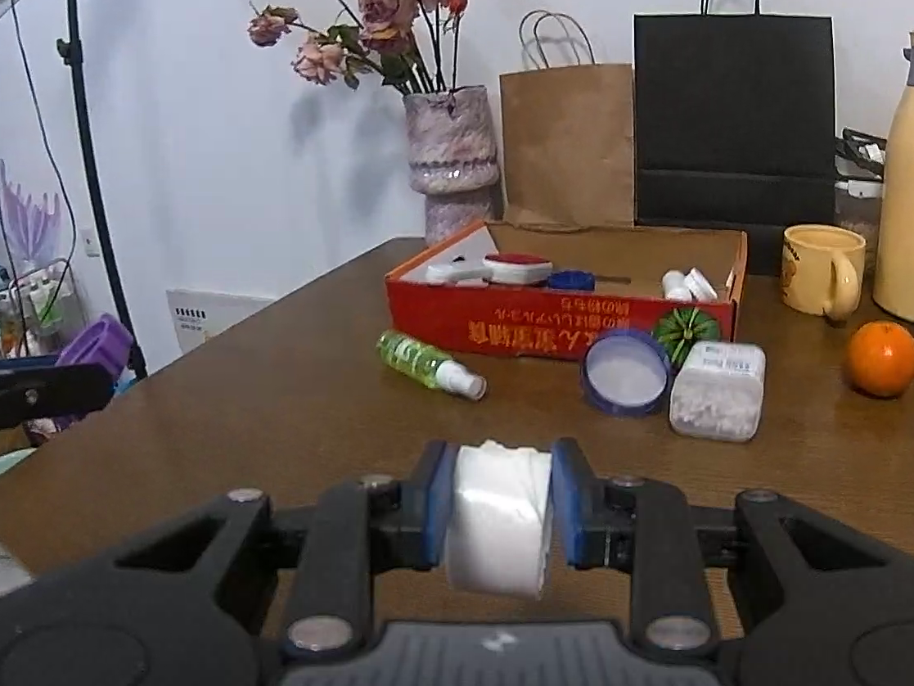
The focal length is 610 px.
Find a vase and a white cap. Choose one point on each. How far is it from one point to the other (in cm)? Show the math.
Vase: at (452, 132), depth ≈ 83.3 cm
White cap: at (457, 379), depth ≈ 49.8 cm
Offset in the image plane ≈ 31.0 cm
Depth offset = 83.3 − 49.8 = 33.5 cm
Distance = √(offset in the image plane² + depth offset²) = √(31.0² + 33.5²) = 45.6 cm
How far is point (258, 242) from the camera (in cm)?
123.3
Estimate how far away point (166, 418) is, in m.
0.501
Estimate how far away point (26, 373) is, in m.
0.154
